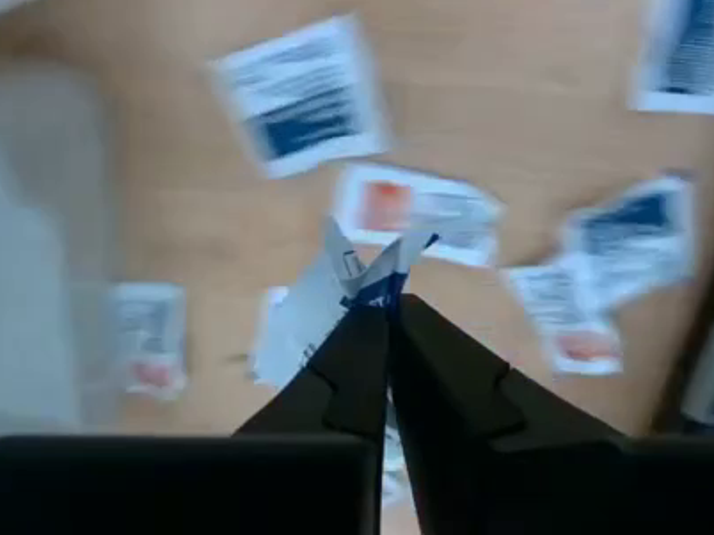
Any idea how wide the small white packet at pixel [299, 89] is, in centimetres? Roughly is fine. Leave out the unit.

5

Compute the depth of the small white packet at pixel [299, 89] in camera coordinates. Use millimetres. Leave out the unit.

204

